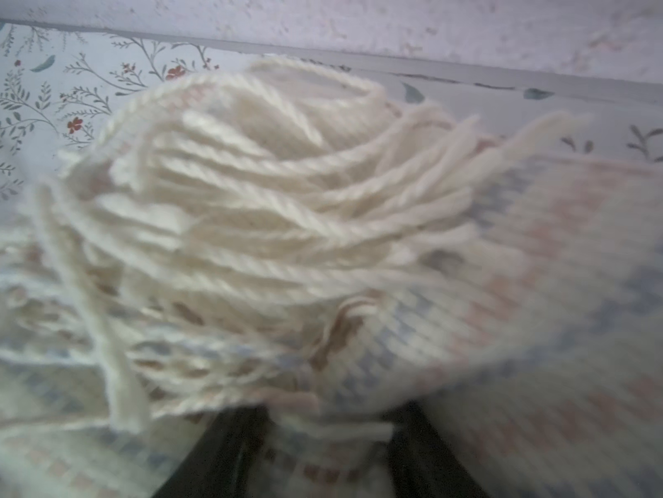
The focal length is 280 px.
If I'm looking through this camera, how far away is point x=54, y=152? Approximately 22.4 centimetres.
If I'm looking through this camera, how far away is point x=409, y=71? Approximately 18.6 centimetres.
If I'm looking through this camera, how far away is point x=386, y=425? Approximately 7.2 centimetres.
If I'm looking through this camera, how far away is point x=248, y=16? Approximately 21.5 centimetres.
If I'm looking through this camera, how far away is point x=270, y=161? Approximately 7.1 centimetres.
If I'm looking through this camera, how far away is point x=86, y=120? Approximately 22.8 centimetres.
